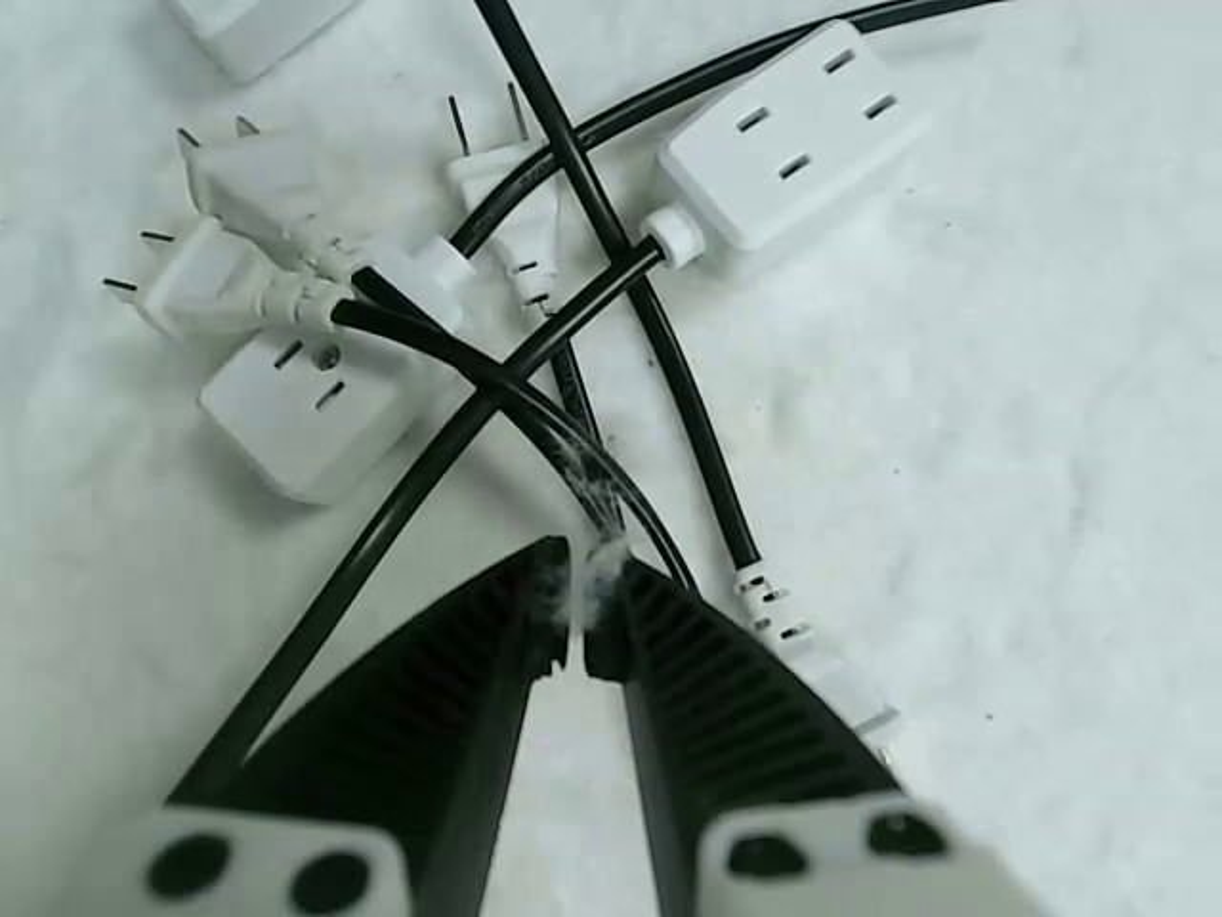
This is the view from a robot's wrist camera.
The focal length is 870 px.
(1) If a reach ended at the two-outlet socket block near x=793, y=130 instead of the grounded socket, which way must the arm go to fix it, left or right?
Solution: left
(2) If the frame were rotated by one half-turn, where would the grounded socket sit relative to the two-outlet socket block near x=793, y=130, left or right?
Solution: right
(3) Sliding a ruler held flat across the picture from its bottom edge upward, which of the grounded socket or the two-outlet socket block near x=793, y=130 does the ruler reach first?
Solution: the grounded socket
